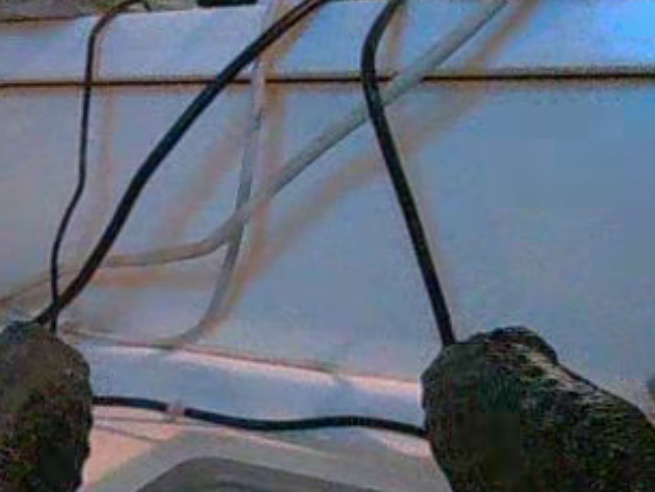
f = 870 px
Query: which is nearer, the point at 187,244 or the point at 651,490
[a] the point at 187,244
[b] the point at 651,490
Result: b
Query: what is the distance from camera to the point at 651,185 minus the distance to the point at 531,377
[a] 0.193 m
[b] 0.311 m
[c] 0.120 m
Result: b
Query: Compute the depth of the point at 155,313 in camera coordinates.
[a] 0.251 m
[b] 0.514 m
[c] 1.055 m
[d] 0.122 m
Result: b
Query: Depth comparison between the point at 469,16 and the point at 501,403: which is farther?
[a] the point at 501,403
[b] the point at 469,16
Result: b
